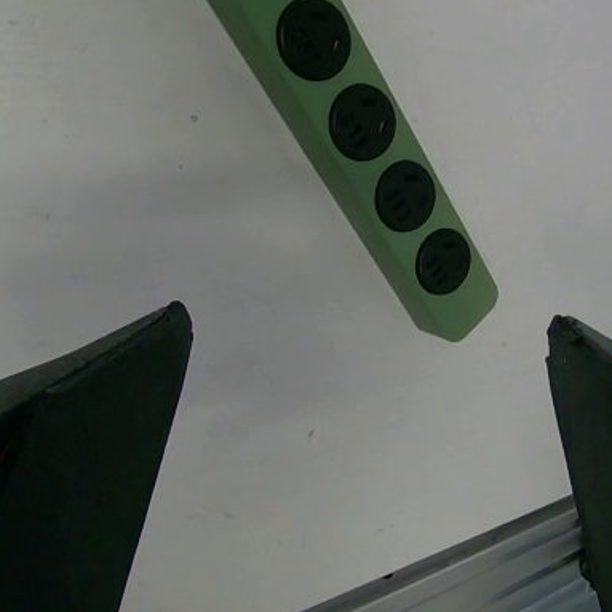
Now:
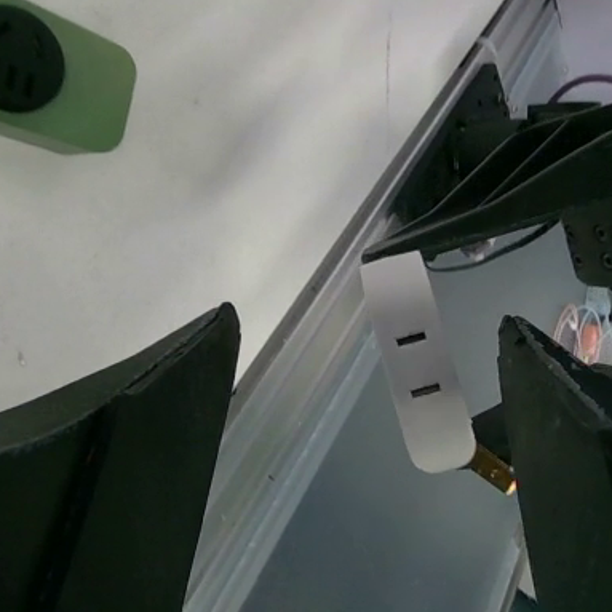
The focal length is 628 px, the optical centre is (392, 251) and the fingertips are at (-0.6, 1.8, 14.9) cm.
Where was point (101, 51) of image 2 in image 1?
[486, 281]
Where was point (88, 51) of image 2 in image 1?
[479, 277]
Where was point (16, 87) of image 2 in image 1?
[436, 277]
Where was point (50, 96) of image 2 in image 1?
[448, 291]
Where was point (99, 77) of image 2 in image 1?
[476, 294]
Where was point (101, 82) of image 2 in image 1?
[475, 297]
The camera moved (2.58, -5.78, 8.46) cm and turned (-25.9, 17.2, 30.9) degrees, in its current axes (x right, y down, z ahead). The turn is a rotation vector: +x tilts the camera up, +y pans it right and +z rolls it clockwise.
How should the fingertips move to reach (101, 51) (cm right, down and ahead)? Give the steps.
Match in image 1: (486, 281)
Lens distortion: small
Without the rotation = (486, 281) rotated by (25.9, -17.2, -30.9) degrees = (222, -11)
Parallax in x = 222 - 101 = 121 px
Pixels from centre = 222 - 392 = -170 px
Depth = (focal length * move right - pixels from centre * move ahead) / parallax = (628 * 2.58 - (-170) * 8.46) / 121 = (1620.24 - (-1438.2)) / 121 = 3058.44 / 121 = 25.3 cm
Right of the camera: about -11.9 cm
Down from the camera: about -8.1 cm
Offset = (right, down, depth) - fingertips = (-11.9, -8.1, 25.3) - (-0.6, 1.8, 14.9) = (-11.3, -9.9, 10.4) cm
Would the fingertips close on that exact spot? no
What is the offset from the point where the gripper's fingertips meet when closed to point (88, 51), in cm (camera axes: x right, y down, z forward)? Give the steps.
Match in image 1: (479, 277)
Lens distortion: small
Without the rotation = (479, 277) rotated by (25.9, -17.2, -30.9) degrees = (213, -12)
Parallax in x = 213 - 88 = 125 px
Pixels from centre = 213 - 392 = -179 px
Depth = (focal length * move right - pixels from centre * move ahead) / parallax = (628 * 2.58 - (-179) * 8.46) / 125 = (1620.24 - (-1514.34)) / 125 = 3134.58 / 125 = 25.1 cm
Right of the camera = (x - centre x) * depth / focal length = (88 - 392) * 25.1 / 628 = -12.2 cm
Down from the camera = (y - centre y) * depth / focal length = (51 - 251) * 25.1 / 628 = -8.0 cm
Offset = (right, down, depth) - fingertips = (-12.2, -8.0, 25.1) - (-0.6, 1.8, 14.9) = (-11.6, -9.8, 10.2) cm
Would the fingertips close on that exact spot? no
